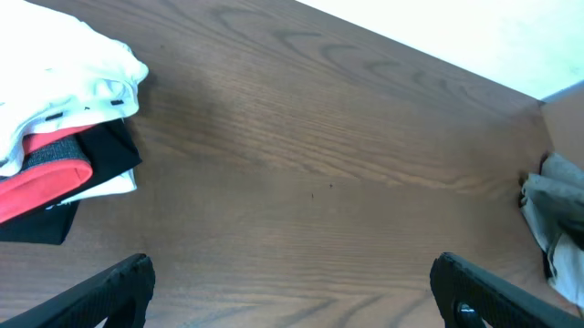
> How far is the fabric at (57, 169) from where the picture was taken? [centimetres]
23.3 cm
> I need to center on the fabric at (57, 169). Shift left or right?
left
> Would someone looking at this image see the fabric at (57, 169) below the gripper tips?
no
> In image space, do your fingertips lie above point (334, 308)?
yes
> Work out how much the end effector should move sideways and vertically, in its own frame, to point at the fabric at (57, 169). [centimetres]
left by 18.8 cm and down by 3.4 cm
